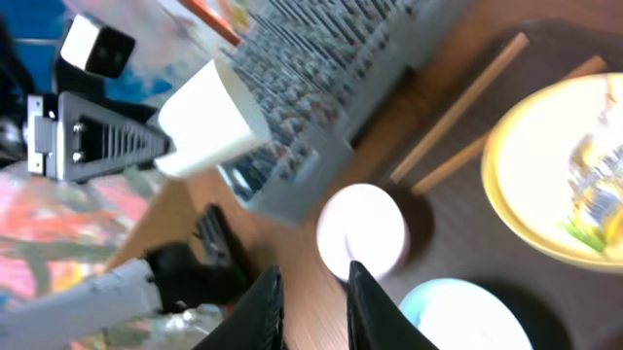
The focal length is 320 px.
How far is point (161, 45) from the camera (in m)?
0.792
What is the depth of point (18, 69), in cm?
26.7
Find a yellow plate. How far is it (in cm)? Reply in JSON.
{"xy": [539, 130], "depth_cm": 33.9}
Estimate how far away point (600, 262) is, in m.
0.270
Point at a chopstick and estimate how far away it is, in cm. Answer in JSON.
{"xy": [520, 42], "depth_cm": 38.4}
